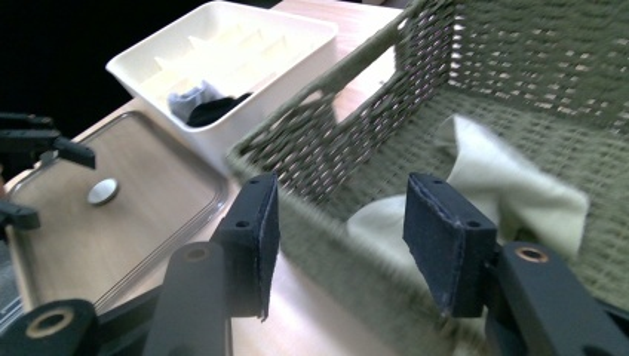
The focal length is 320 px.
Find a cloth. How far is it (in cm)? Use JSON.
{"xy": [203, 92], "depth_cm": 33.3}
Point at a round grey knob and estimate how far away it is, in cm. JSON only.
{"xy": [103, 192], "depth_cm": 37.8}
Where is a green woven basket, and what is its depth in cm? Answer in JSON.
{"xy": [516, 63], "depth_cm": 28.9}
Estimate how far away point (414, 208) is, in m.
0.095
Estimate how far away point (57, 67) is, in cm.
102.7
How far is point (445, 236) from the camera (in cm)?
7.6
